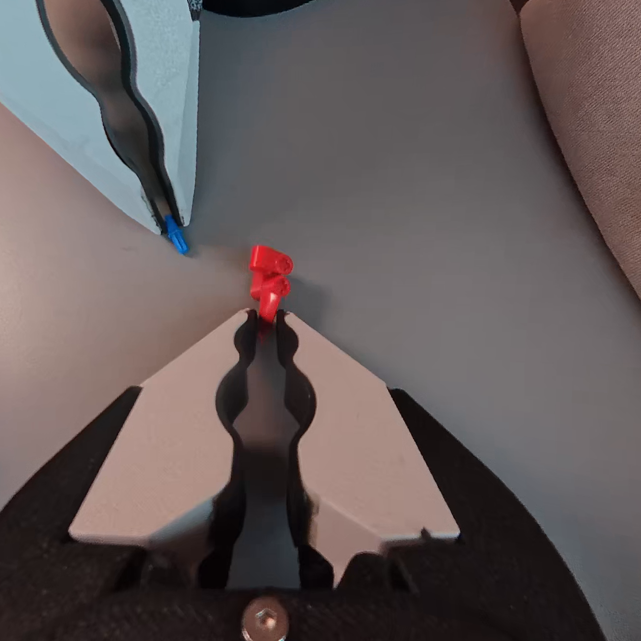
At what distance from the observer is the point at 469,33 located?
0.712 feet

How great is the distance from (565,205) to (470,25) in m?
0.102

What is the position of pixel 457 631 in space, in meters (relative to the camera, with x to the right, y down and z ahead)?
(0.016, 0.039, 0.049)

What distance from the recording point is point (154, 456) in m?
0.072

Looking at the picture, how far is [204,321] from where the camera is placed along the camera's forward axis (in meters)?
0.150

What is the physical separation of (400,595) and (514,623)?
0.015m

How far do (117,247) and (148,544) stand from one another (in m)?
0.128

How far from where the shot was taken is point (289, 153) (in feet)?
0.588

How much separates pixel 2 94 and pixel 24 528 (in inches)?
4.47

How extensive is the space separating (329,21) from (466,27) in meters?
0.068

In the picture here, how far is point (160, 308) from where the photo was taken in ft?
0.486

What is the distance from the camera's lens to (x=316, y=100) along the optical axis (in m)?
0.190

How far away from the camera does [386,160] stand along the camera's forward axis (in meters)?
0.187

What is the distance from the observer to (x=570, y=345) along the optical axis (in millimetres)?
176

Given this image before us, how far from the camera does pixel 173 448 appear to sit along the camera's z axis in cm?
7.4

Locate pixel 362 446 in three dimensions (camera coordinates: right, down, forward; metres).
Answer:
(0.008, 0.026, 0.081)

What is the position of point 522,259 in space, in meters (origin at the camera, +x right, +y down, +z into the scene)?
(0.082, -0.025, 0.184)
